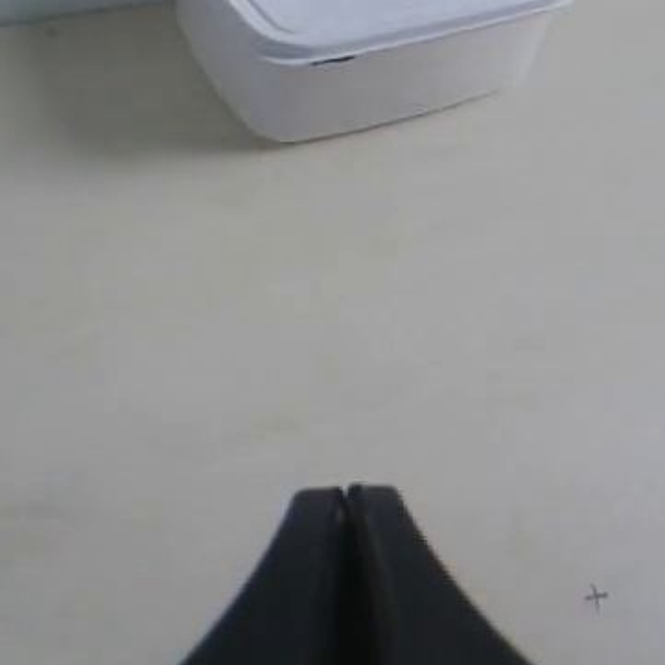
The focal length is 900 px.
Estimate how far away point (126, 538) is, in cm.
31.8
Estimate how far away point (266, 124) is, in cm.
44.1
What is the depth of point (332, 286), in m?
0.403
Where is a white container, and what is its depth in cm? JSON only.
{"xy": [332, 23], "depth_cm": 41.3}
